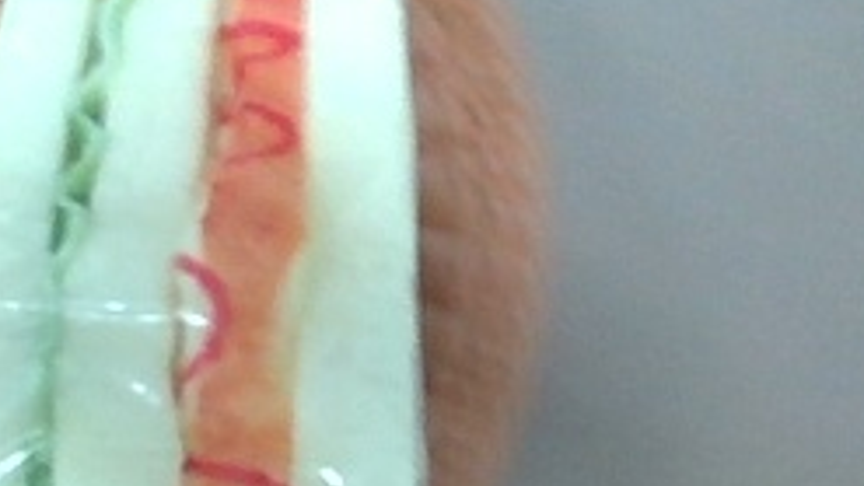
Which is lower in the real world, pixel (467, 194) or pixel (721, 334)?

Pixel (721, 334).

